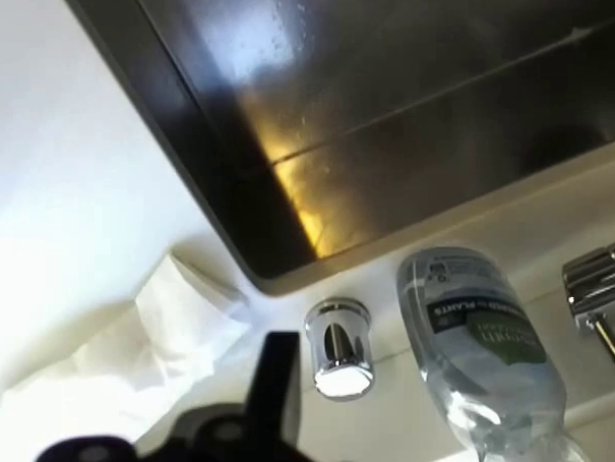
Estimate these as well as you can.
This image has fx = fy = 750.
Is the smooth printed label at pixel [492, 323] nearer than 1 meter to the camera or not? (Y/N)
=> Y
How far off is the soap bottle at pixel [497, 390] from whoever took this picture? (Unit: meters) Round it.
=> 0.40 meters
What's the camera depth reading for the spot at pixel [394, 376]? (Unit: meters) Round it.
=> 0.55 meters
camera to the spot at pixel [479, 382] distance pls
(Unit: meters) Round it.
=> 0.41 meters
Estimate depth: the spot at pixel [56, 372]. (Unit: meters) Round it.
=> 0.49 meters
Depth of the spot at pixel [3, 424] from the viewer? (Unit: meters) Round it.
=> 0.50 meters
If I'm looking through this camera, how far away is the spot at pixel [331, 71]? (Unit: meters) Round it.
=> 0.61 meters
